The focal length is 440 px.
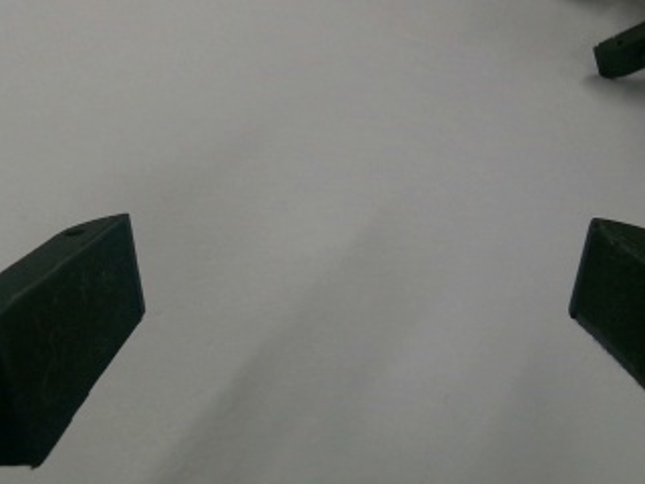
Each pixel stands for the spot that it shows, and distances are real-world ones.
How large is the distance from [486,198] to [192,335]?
0.14m

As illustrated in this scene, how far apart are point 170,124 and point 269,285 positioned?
96 millimetres

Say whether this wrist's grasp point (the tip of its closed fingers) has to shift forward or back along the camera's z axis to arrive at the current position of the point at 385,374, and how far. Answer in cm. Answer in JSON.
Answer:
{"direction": "forward", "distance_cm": 4.9}

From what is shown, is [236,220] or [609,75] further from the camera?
[609,75]

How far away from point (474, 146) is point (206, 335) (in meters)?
0.15

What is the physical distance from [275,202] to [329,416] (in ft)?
0.30

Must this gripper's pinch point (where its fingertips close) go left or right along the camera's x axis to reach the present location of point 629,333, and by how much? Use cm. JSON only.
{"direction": "right", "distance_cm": 4.1}

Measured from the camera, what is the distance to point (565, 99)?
23.5 centimetres

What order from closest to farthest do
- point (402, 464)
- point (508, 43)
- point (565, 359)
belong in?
1. point (402, 464)
2. point (565, 359)
3. point (508, 43)

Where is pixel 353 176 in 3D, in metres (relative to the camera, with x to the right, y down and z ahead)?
(0.014, -0.030, 0.201)

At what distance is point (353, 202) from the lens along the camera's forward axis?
194mm

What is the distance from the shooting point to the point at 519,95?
0.767 ft

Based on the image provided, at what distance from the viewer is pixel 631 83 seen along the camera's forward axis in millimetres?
246

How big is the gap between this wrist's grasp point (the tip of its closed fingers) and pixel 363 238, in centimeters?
7.6

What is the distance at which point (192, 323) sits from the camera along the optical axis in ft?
0.54

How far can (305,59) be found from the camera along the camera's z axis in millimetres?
235

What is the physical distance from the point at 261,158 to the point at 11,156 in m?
0.11

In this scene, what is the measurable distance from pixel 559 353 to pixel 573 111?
136 mm

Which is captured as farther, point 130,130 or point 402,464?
point 130,130

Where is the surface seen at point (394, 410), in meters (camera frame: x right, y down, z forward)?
(0.025, 0.060, 0.155)

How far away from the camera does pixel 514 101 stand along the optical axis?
0.23m

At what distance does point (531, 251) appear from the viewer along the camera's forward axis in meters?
0.19

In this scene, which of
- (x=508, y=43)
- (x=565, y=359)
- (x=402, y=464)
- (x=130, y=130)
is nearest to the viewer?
(x=402, y=464)

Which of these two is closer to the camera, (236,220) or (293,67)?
(236,220)

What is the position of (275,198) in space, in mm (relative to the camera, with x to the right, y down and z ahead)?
(-21, -19, 193)

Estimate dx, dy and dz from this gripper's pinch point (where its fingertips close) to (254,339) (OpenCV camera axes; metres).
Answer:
(-0.037, 0.034, 0.052)

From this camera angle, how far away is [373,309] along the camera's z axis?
0.566ft
